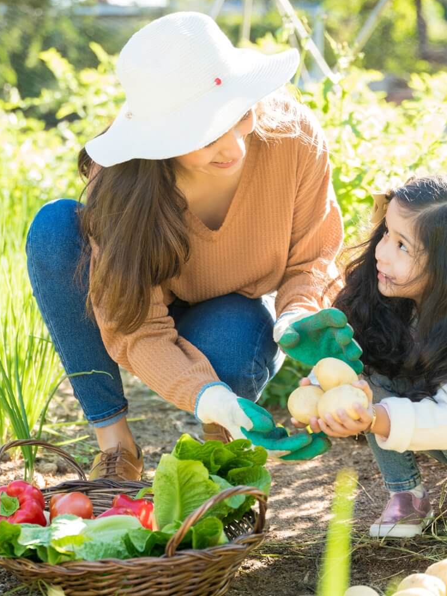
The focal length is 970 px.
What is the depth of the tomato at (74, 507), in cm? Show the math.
Edge pixels: (49, 507), (93, 505)
Physical size ≈ 8.2 cm
Apparent size = √((93 − 49)² + (507 − 505)²) = 44 px
Distance from the camera = focal length × physical size / apparent size = 970 × 8.2 / 44 = 180.8 cm
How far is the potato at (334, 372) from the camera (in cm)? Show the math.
Edge pixels: (311, 374), (358, 374)
Physical size ≈ 8.7 cm
Apparent size = 358 − 311 = 47 px
Distance from the camera = focal length × physical size / apparent size = 970 × 8.7 / 47 = 179.6 cm
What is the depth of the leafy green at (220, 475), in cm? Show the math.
Edge pixels: (150, 487), (271, 487)
Physical size ≈ 21.5 cm
Apparent size = 271 − 150 = 121 px
Distance from the camera = focal length × physical size / apparent size = 970 × 21.5 / 121 = 172.4 cm
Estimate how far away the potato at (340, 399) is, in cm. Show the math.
Edge pixels: (317, 408), (368, 397)
Physical size ≈ 9.2 cm
Apparent size = √((368 − 317)² + (408 − 397)²) = 52 px
Distance from the camera = focal length × physical size / apparent size = 970 × 9.2 / 52 = 171.6 cm
